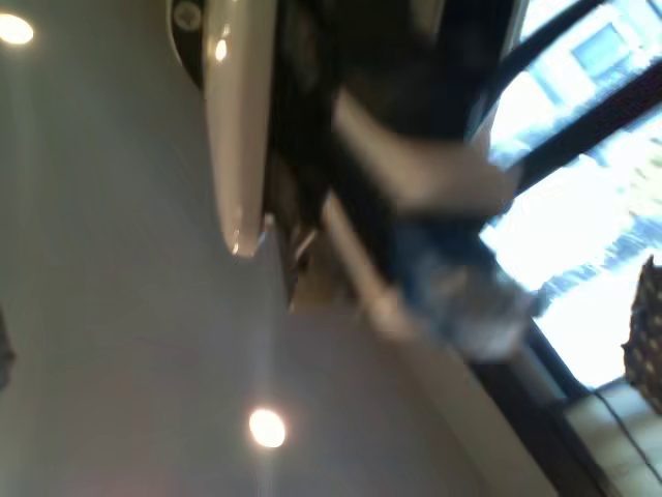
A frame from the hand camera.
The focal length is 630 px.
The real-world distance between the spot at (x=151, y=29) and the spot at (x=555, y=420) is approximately 225 cm.
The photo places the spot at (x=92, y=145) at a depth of 224 cm.
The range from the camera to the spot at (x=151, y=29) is 230 cm.
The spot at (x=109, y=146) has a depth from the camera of 225 cm.
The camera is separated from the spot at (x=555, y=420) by 270 cm.
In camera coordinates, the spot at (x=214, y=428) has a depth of 192 cm.
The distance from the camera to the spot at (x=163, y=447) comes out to 183 cm.
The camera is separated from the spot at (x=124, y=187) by 222 cm.
